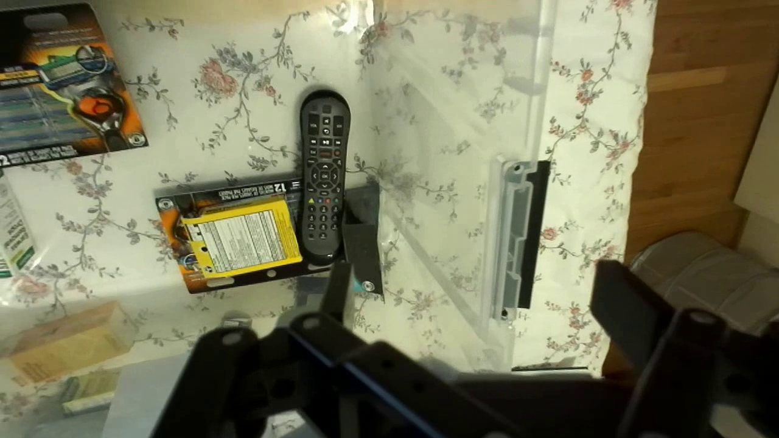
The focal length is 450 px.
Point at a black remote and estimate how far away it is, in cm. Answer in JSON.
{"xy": [325, 177], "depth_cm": 48.3}
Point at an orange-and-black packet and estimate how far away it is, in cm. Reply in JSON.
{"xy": [246, 278], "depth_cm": 54.3}
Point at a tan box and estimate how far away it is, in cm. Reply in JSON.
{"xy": [69, 345], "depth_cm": 51.2}
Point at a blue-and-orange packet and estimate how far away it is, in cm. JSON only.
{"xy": [60, 85], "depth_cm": 39.9}
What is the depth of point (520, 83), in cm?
24.5
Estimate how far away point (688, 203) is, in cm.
181.9
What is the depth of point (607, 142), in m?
0.57
